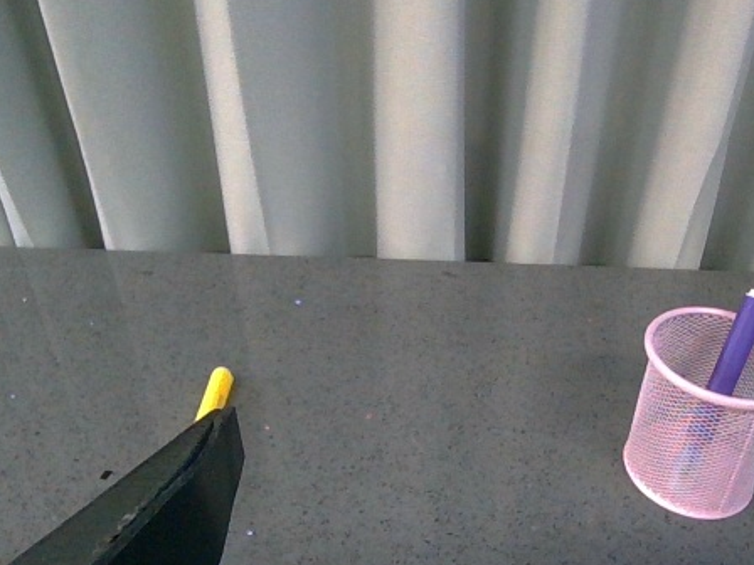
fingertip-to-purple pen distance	34.2 centimeters
